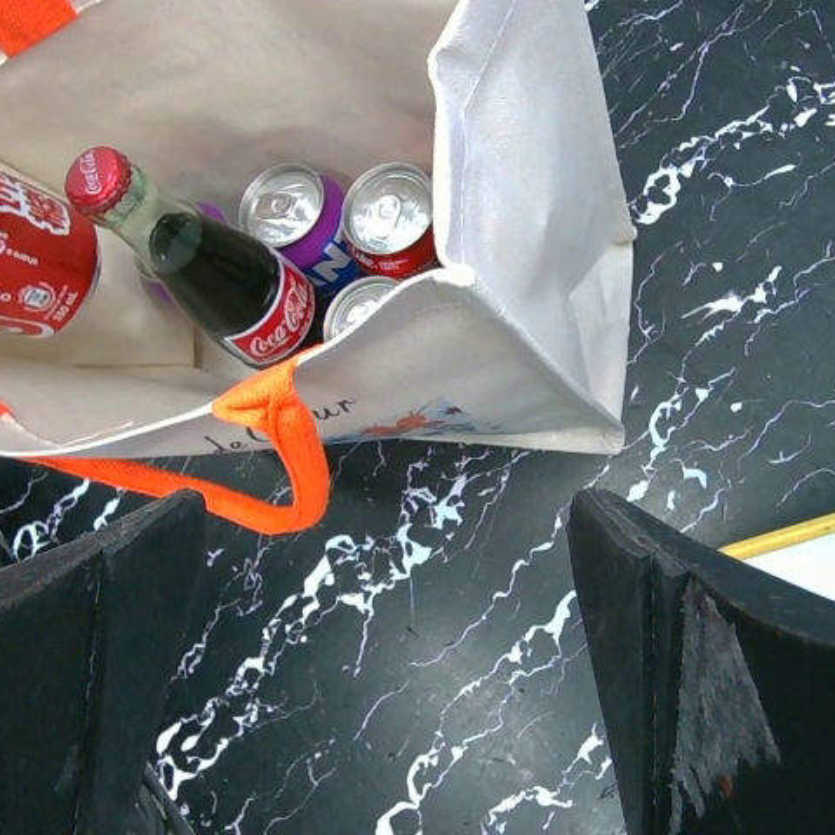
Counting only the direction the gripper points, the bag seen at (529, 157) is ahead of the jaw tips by 166 mm.
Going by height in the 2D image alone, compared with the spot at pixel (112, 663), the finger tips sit higher.
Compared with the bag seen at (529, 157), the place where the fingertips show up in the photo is lower.
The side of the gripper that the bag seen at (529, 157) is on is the right.
